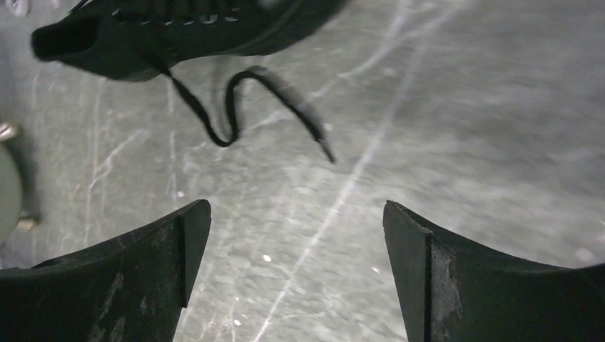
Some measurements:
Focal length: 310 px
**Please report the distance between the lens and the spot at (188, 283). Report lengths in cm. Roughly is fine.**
~12 cm

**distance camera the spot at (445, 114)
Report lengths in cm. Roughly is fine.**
~18 cm

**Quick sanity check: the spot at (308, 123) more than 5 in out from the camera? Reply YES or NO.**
YES

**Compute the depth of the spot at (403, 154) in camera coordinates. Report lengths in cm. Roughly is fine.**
~20 cm

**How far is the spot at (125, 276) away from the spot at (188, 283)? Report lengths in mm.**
~45 mm

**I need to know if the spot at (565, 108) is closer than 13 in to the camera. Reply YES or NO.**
YES

